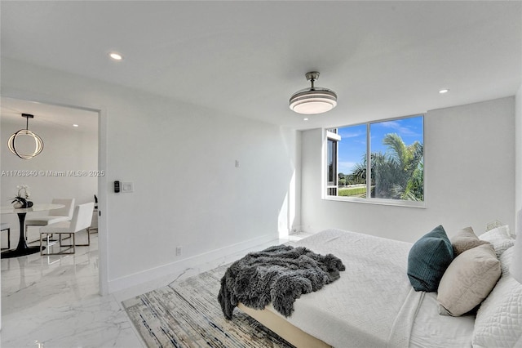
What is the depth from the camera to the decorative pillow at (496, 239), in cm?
185.3
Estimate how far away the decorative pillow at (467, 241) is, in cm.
172.8
